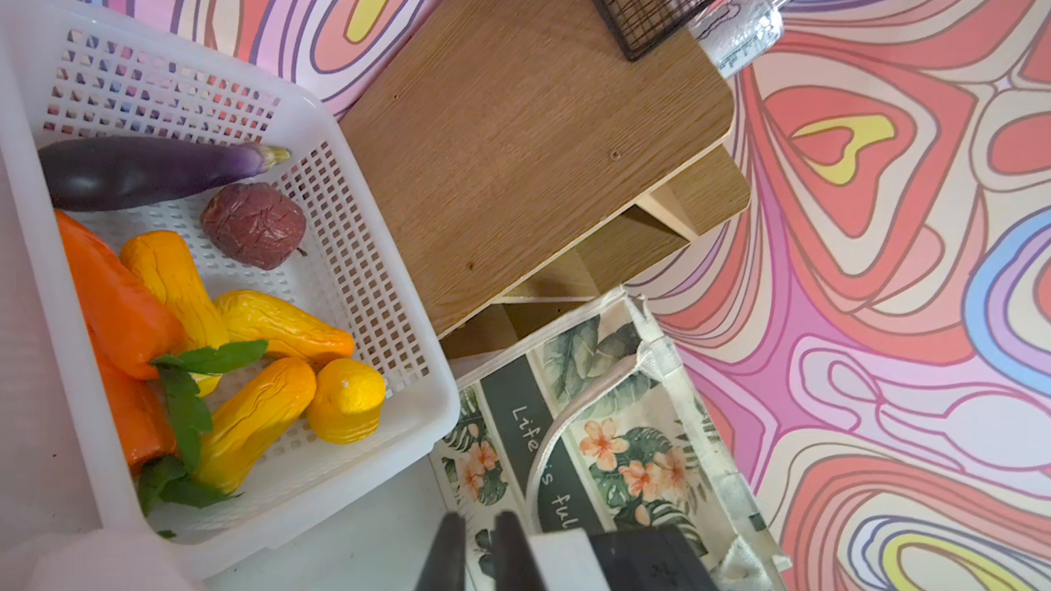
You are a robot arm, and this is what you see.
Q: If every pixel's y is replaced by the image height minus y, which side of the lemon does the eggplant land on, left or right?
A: left
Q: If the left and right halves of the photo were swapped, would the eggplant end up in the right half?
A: yes
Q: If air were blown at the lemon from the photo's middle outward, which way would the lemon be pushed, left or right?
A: left
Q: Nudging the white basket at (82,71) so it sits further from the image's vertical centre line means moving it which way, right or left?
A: left
